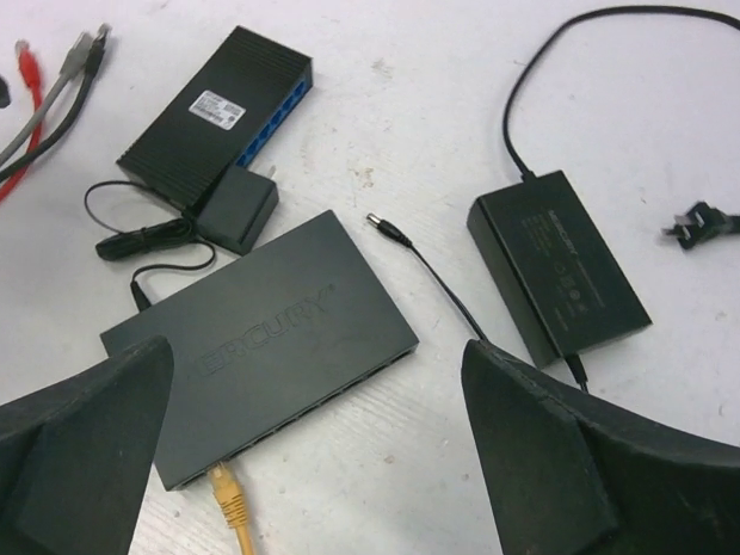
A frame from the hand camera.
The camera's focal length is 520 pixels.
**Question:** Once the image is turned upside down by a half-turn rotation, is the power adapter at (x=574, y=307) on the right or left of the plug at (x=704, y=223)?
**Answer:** right

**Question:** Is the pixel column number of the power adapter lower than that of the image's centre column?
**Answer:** no

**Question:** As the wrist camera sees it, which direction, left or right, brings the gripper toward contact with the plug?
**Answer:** right

